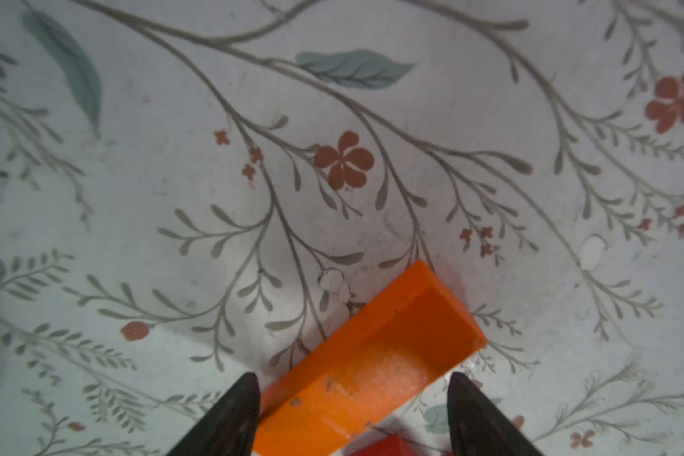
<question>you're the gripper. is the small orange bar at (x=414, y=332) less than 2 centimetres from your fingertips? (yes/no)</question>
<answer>no</answer>
